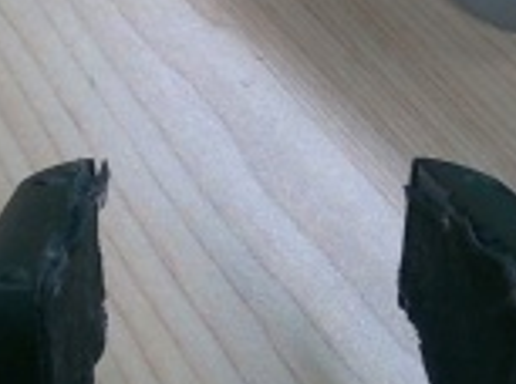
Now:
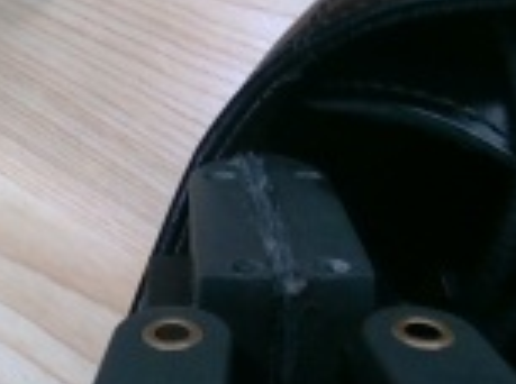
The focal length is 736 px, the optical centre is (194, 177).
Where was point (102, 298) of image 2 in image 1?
out of view
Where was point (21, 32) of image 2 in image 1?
[481, 72]
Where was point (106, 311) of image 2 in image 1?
out of view
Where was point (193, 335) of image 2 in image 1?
on the gripper
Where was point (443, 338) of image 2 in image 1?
on the gripper
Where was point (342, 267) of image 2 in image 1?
on the gripper
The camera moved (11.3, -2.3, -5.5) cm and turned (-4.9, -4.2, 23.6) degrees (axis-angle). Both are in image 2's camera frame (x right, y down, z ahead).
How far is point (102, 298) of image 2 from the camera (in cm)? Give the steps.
Same point in image 1: out of view, so can't triangulate
Depth by eye ≈ 19.5 cm
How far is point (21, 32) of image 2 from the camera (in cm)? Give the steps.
Same point in image 1: (481, 72)
Lens distortion: small
Without the rotation = (481, 72) rotated by (4.9, 4.2, -23.6) degrees = (467, -120)
Disparity in x = 467 - 21 = 446 px
Pixels from centre = 467 - 194 = 273 px
Depth = (focal length * move right - pixels from centre * move ahead) / disparity = (736 * 11.3 - 273 * (-5.5)) / 446 = (8316.8 - (-1501.5)) / 446 = 9818.3 / 446 = 22.0 cm
